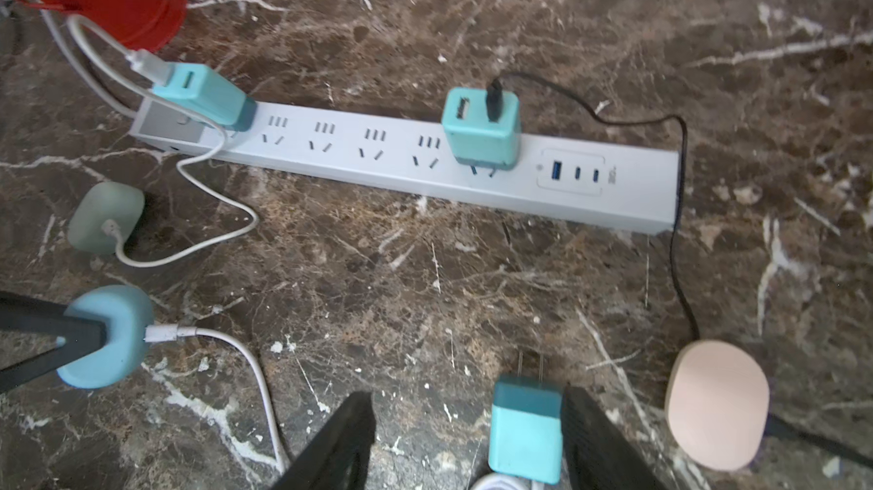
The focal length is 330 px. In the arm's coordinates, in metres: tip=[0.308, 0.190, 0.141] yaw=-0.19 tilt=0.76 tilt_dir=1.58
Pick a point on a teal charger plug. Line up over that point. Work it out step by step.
Teal charger plug: pixel (196, 87)
Where the gripper would land: (503, 358)
Offset right in the picture ~ -0.194 m
Offset up in the picture ~ 0.160 m
Picture right, in the arm's axes = (cos(yaw), sin(yaw)) = (cos(-0.19), sin(-0.19)) = (0.982, -0.189)
Picture up, in the arm's axes = (-sin(yaw), cos(yaw)) = (0.189, 0.982)
Move = offset right * picture right + offset up * picture up = -0.194 * (0.982, -0.189) + 0.160 * (0.189, 0.982) = (-0.160, 0.194) m
Goal = tip + move = (0.308, 0.190) + (-0.160, 0.194) = (0.148, 0.384) m
Length of the move = sqrt((-0.160)**2 + 0.194**2) = 0.251 m
Lined up before the move (within 0.02 m)? 0.251 >= 0.02, so no
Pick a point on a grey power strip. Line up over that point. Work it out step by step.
Grey power strip: pixel (606, 184)
Where the gripper would land: (503, 358)
Offset right in the picture ~ 0.068 m
Offset up in the picture ~ 0.099 m
Picture right, in the arm's axes = (cos(yaw), sin(yaw)) = (cos(-0.19), sin(-0.19)) = (0.982, -0.189)
Picture up, in the arm's axes = (-sin(yaw), cos(yaw)) = (0.189, 0.982)
Move = offset right * picture right + offset up * picture up = 0.068 * (0.982, -0.189) + 0.099 * (0.189, 0.982) = (0.085, 0.084) m
Goal = tip + move = (0.308, 0.190) + (0.085, 0.084) = (0.393, 0.274) m
Length of the move = sqrt(0.085**2 + 0.084**2) = 0.120 m
Lined up before the move (within 0.02 m)? 0.120 >= 0.02, so no
